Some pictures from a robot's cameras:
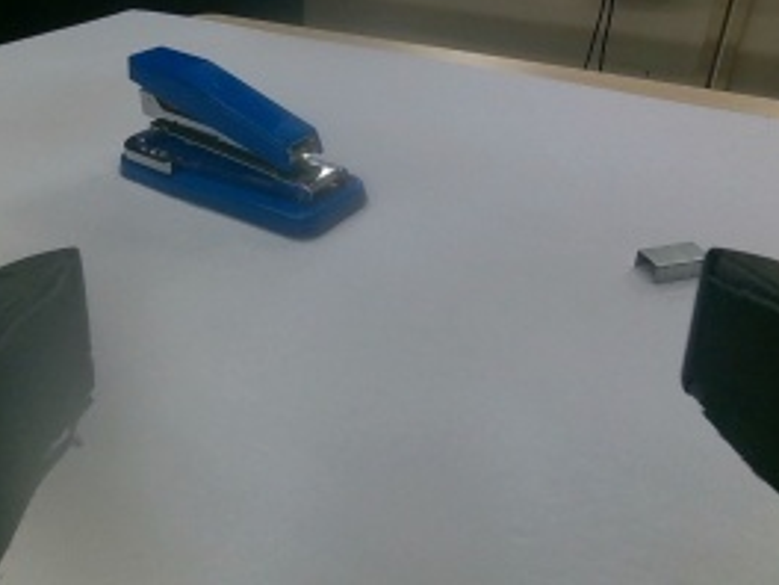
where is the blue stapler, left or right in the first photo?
Left

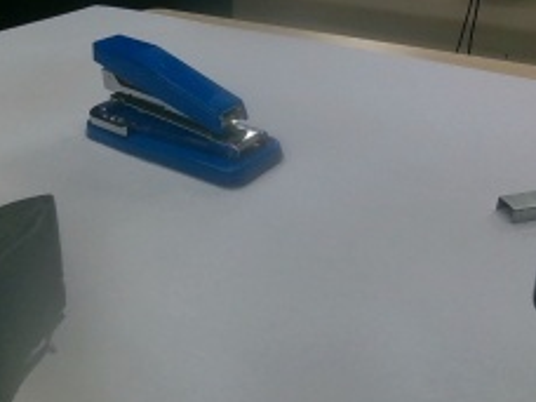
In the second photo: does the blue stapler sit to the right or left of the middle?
Left

